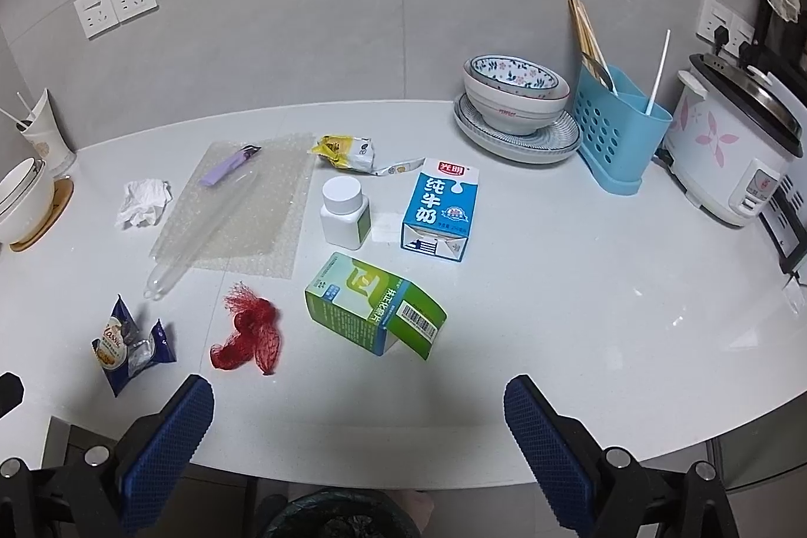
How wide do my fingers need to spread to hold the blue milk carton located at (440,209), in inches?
2.5 in
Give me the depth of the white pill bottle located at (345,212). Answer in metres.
0.329 m
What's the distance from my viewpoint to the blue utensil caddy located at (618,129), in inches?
13.3 in
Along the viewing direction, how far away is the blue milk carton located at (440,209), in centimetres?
33.7 cm
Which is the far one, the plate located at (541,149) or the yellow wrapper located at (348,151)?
the yellow wrapper
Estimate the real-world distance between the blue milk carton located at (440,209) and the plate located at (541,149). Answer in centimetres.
17.8 cm
